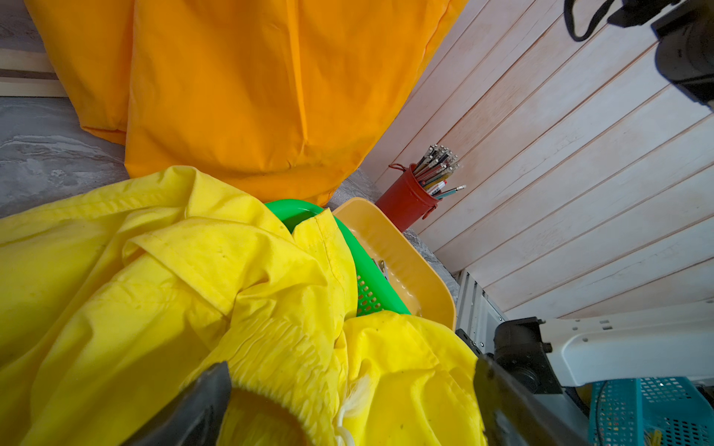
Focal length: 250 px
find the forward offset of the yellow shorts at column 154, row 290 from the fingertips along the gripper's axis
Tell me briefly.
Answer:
39 mm in the pointing direction.
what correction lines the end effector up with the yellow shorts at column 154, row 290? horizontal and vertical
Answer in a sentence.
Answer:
101 mm to the left and 3 mm up should do it.
